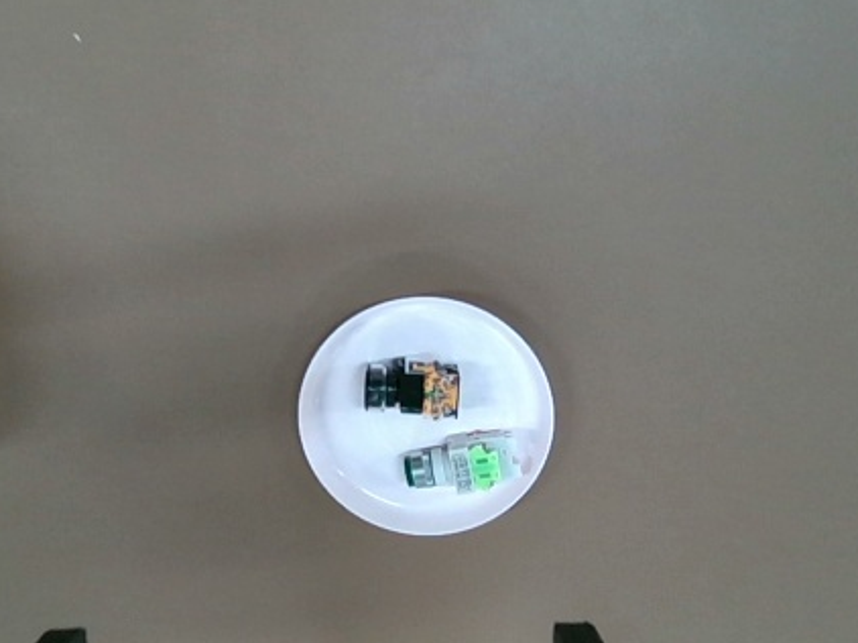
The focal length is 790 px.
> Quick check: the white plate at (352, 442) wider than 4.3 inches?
Yes
